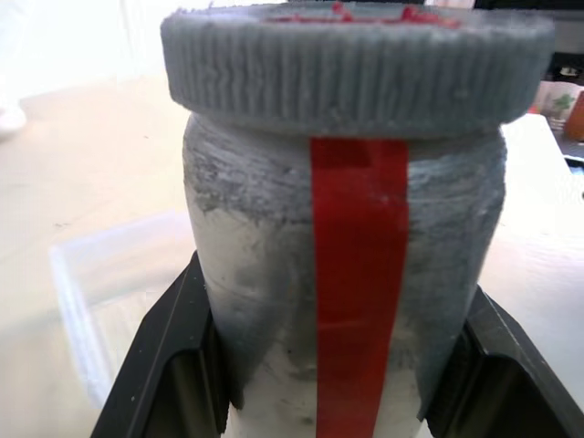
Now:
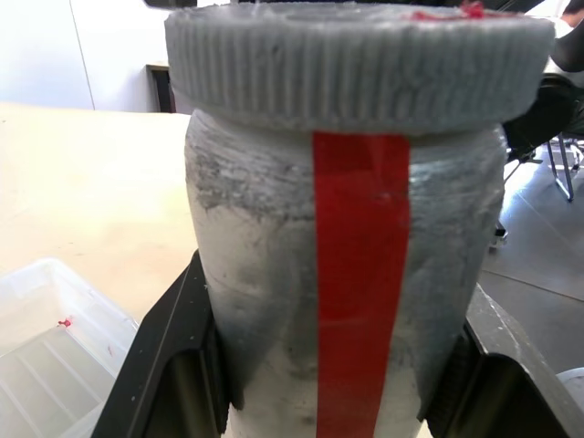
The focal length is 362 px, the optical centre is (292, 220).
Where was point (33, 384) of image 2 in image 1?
hidden
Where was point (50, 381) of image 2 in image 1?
hidden
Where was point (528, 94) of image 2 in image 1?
on the gripper
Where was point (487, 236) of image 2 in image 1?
on the gripper
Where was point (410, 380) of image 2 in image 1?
on the gripper
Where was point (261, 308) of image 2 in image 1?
moved
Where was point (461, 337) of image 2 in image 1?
on the gripper
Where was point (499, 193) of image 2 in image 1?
on the gripper
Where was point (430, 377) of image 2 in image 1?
on the gripper
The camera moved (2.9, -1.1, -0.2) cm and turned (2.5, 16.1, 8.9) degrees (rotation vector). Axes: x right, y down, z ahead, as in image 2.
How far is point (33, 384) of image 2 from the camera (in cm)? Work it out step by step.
Same point in image 1: hidden, so can't triangulate
Depth ≈ 19.2 cm
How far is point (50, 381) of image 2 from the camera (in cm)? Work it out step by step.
Same point in image 1: hidden, so can't triangulate
Depth ≈ 19.4 cm
